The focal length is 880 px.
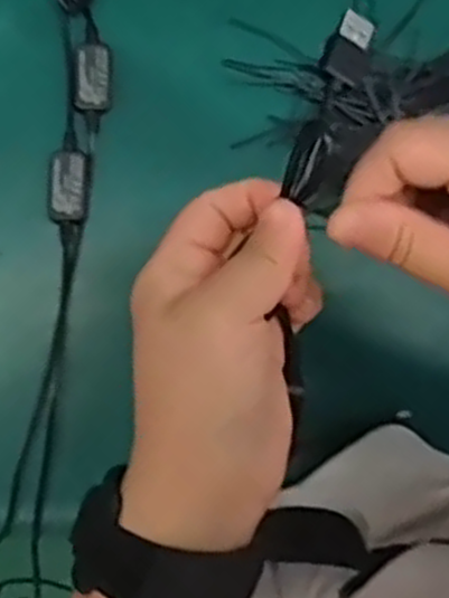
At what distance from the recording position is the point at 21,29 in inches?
19.89

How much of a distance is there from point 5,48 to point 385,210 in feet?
0.983

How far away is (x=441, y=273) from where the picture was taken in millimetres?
296

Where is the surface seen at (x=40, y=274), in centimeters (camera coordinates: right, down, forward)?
(-10.6, -1.4, 50.4)

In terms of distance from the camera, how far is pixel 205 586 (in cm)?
29.4

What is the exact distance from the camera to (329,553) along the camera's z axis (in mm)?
390

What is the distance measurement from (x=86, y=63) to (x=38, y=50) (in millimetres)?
30

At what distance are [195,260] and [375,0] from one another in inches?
11.84

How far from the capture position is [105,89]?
510 mm

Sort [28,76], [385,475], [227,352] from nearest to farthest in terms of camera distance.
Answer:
1. [227,352]
2. [385,475]
3. [28,76]

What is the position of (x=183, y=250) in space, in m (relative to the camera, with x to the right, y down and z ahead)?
(-0.014, -0.017, 0.307)

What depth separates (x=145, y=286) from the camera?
0.303 meters

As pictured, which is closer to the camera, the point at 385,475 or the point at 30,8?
the point at 385,475

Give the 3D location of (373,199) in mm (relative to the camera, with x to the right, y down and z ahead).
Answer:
(49, -34, 301)

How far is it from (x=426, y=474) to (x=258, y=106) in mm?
229

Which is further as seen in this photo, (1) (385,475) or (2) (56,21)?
(2) (56,21)

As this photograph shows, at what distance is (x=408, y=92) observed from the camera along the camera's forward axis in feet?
1.750

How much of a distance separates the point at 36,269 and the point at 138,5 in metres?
0.171

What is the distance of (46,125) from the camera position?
19.91 inches

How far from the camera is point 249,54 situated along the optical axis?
52.8 centimetres

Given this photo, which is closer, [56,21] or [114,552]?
[114,552]

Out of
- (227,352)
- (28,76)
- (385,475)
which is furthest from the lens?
(28,76)

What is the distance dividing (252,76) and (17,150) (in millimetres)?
149
